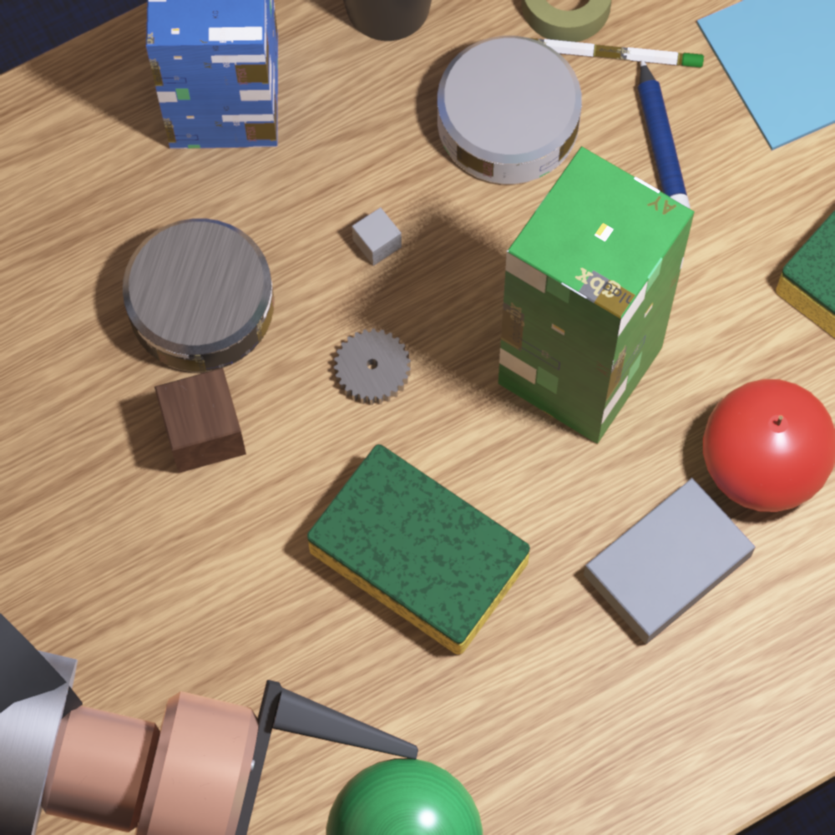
direct distance the can located at [508, 109]–the spot at pixel [784, 62]: 0.18 m
lens-to-marker located at [661, 137] distance: 1.39 m
the can located at [508, 109] distance from lens: 1.38 m
3D dist the box located at [590, 292] to the block located at [377, 236]: 0.23 m
nearest to cam (the box located at [590, 292]|the block located at [377, 236]): The box
depth to the spot at pixel [784, 62]: 1.42 m
